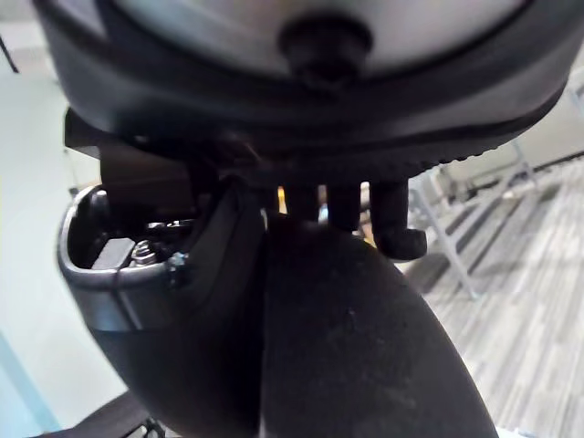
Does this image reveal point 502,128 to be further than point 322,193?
No

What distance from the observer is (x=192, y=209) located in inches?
2.48

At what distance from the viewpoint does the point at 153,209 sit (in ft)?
0.206

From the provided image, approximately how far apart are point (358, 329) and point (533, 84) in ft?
0.205

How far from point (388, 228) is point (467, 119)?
6.4 centimetres

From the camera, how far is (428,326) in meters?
0.067

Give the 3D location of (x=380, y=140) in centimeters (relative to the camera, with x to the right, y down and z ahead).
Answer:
(1.9, -1.9, 6.1)

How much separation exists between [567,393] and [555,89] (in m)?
0.940

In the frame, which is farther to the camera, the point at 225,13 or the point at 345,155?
the point at 345,155

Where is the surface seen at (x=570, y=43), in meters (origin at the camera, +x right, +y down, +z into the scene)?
(0.051, -0.034, 0.050)

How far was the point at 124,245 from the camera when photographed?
0.173ft

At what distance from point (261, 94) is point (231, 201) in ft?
0.082

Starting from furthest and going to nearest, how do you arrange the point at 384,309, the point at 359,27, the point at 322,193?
the point at 322,193 > the point at 384,309 > the point at 359,27

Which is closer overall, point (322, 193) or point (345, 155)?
point (345, 155)

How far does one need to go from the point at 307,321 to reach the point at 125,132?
5.8cm

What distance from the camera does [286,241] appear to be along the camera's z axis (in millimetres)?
80

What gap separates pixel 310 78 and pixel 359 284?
0.049 meters

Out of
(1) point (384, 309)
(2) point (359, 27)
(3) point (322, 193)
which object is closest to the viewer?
(2) point (359, 27)

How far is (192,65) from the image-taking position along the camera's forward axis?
49mm

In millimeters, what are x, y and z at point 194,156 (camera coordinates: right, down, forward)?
(-24, -16, 64)

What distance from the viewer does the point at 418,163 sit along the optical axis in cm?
7.1

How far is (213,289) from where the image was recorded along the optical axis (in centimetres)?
5.6

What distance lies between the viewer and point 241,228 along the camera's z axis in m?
0.067
